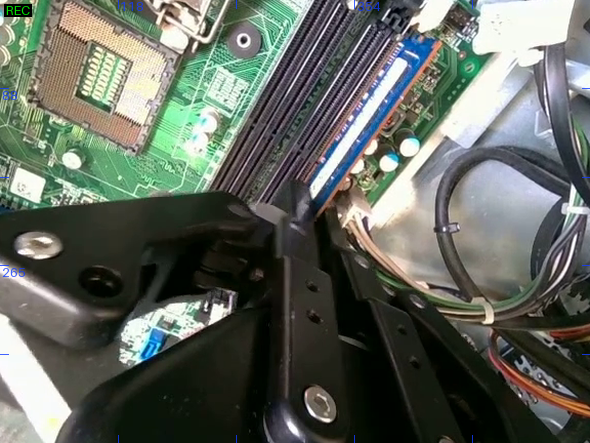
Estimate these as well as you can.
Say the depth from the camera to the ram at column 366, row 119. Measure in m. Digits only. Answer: 0.130
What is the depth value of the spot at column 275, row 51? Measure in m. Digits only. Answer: 0.144
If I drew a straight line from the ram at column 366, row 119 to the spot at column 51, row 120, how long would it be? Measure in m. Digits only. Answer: 0.118
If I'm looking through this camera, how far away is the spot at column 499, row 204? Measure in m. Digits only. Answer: 0.199
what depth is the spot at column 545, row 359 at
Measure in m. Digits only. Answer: 0.164
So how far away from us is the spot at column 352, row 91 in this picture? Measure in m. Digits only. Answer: 0.147
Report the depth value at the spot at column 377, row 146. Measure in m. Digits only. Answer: 0.161
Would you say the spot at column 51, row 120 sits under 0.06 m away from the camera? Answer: no
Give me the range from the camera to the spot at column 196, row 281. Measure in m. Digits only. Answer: 0.104
